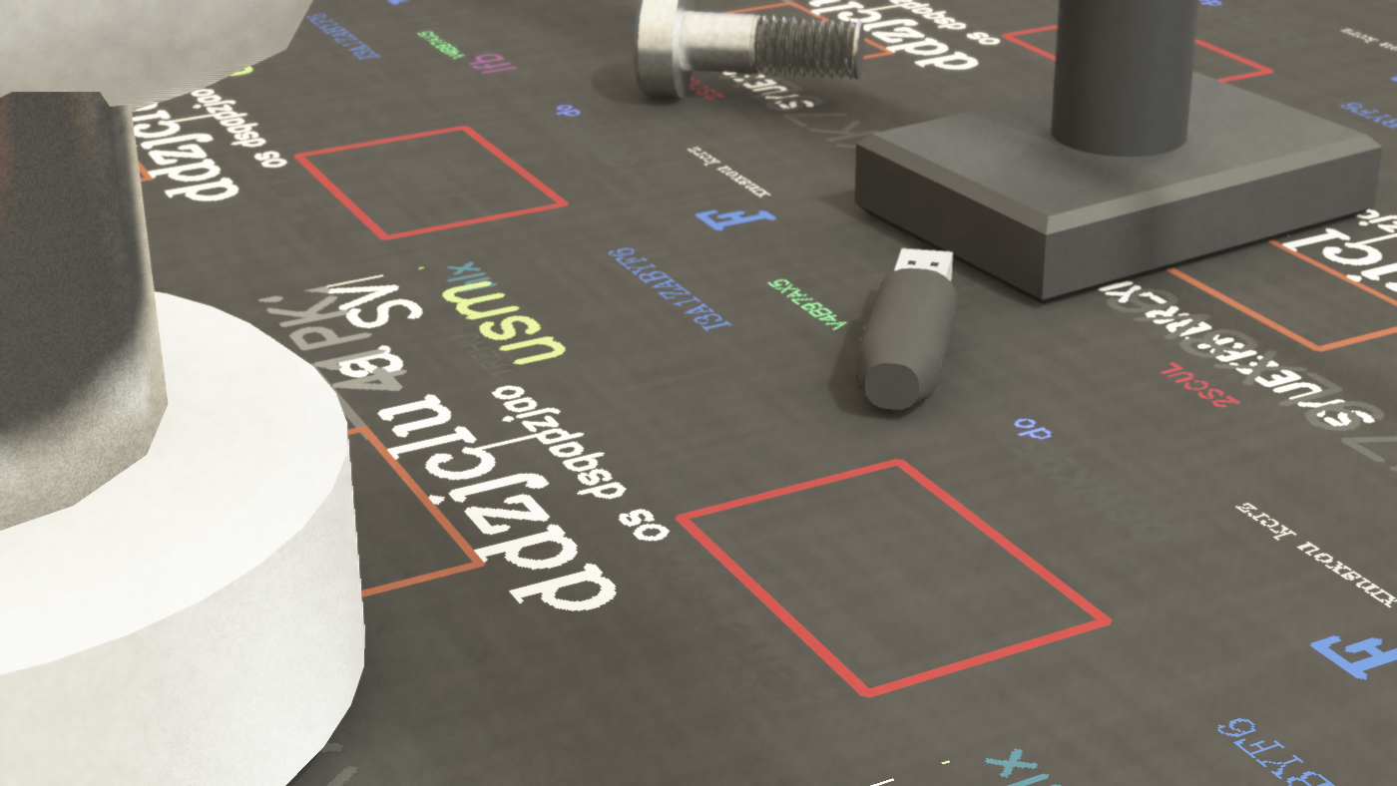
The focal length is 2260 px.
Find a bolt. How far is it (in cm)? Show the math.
Location: (736, 46)
Edges: (634, 48), (863, 48)
Apparent span = 863 - 634 = 229 px
True span ≈ 4.5 cm
Depth = focal length * true span / apparent span = 2260 * 4.5 / 229 = 44.4 cm
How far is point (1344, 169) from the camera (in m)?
0.383
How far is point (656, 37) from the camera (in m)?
0.440
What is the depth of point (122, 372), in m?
0.232
